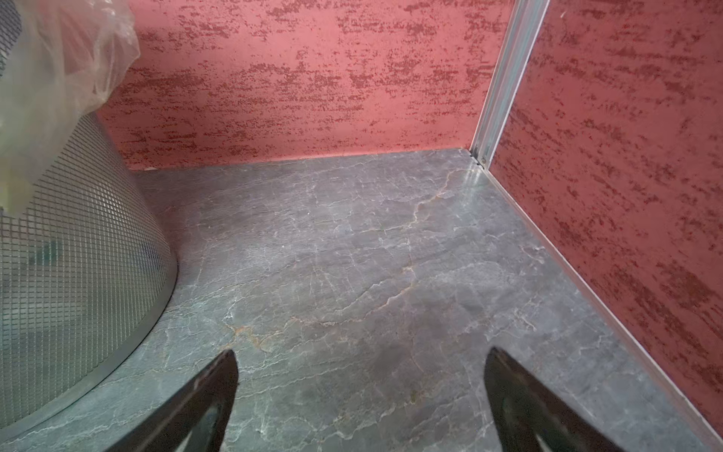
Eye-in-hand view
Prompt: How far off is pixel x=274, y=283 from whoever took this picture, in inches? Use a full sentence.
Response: The depth of pixel x=274, y=283 is 11.0 inches.

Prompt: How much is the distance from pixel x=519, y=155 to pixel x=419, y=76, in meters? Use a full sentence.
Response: The distance of pixel x=519, y=155 from pixel x=419, y=76 is about 0.212 meters.

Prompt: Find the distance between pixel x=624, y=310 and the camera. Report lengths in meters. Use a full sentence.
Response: Looking through the camera, pixel x=624, y=310 is about 0.291 meters away.

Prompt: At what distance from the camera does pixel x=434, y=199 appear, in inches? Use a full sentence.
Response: Along the camera's viewing axis, pixel x=434, y=199 is 14.9 inches out.

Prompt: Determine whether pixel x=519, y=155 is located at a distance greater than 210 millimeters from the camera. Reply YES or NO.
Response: YES.

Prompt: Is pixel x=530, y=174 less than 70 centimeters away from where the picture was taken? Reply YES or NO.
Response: YES.

